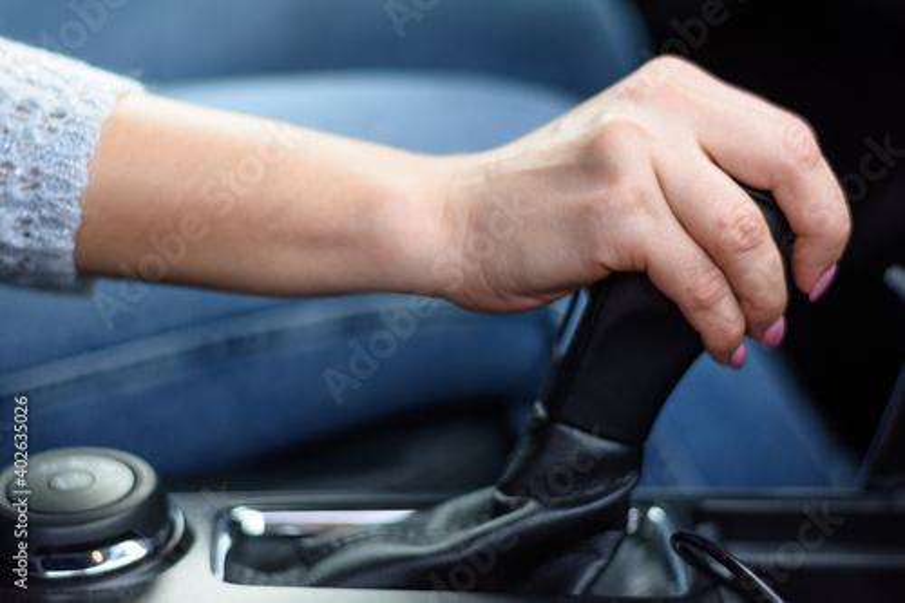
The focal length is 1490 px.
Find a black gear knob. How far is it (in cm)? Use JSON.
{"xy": [630, 352], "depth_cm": 52.0}
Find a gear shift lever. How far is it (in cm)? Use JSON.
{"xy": [543, 469], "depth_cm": 52.4}
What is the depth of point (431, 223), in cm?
59.1
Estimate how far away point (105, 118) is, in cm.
57.9
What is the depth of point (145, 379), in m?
0.748
